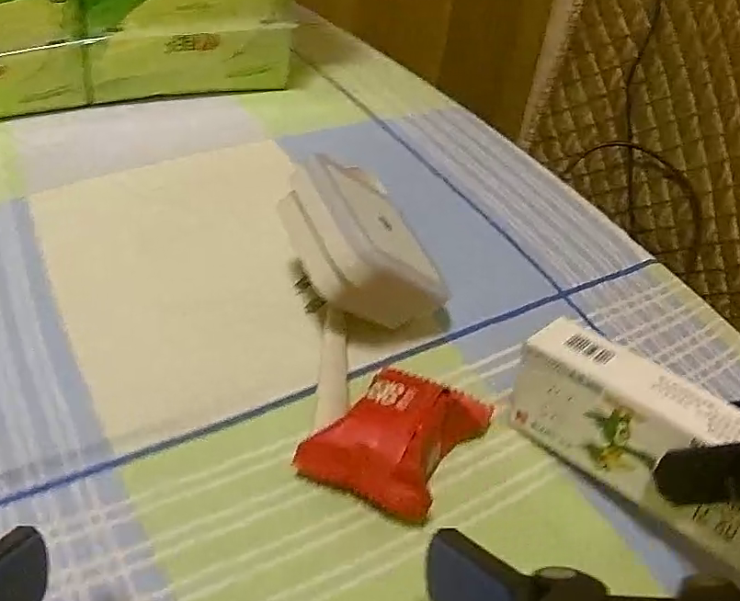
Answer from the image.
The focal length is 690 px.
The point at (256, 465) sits 22.7 centimetres from the camera.
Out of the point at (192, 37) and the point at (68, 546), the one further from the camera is the point at (192, 37).
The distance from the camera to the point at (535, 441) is 25.7 centimetres.
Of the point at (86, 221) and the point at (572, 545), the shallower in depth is the point at (572, 545).
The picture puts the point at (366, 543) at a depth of 21.1 centimetres.
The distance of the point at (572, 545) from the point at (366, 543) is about 7.5 centimetres.
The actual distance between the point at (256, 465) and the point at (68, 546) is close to 6.9 centimetres.
